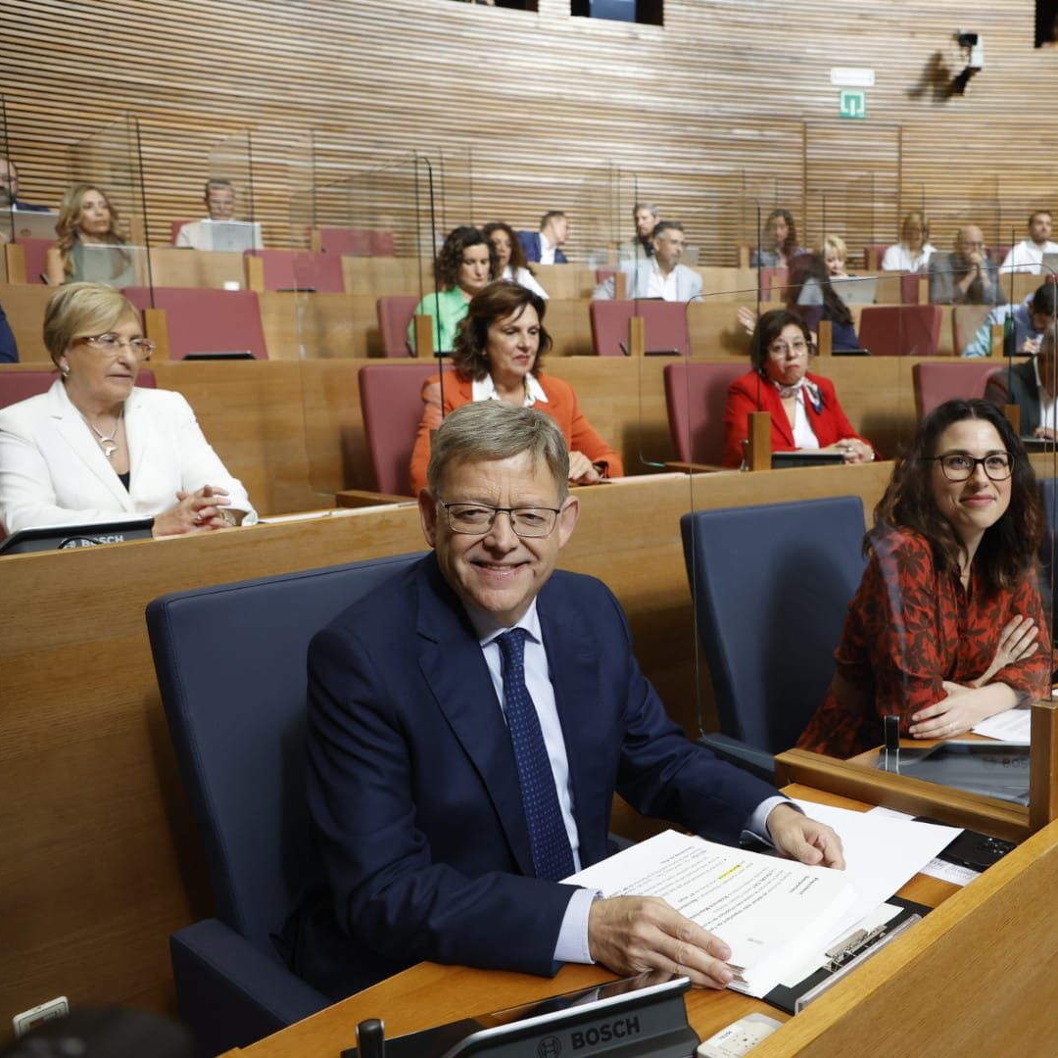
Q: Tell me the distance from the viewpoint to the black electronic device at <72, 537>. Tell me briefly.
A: 2.28 m from the camera.
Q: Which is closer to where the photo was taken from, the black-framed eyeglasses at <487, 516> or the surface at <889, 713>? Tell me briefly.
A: Closer: the black-framed eyeglasses at <487, 516>
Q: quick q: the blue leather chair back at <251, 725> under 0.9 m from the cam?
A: No
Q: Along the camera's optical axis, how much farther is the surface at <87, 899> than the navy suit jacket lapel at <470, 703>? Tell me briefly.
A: Just about 0.45 m.
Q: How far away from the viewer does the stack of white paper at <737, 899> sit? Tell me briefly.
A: That's 1.57 m.
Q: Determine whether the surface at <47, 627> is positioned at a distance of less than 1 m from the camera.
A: No
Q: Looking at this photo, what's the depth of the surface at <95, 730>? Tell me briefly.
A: It's 2.20 m away.
